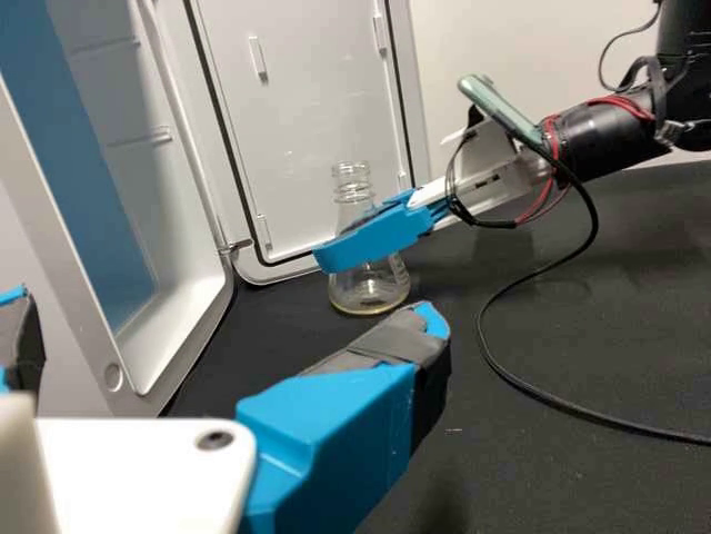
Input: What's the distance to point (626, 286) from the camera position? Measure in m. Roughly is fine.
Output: About 0.42 meters from the camera.
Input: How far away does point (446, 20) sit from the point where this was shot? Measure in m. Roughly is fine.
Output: It's about 0.65 meters away.
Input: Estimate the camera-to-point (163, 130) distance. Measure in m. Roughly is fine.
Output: Maybe 0.49 meters.
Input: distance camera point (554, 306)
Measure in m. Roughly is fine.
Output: 0.41 meters, roughly.
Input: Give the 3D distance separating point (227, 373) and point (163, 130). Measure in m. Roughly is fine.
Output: Estimated: 0.24 meters.
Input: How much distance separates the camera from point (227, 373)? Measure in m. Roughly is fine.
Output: Its depth is about 0.42 meters.
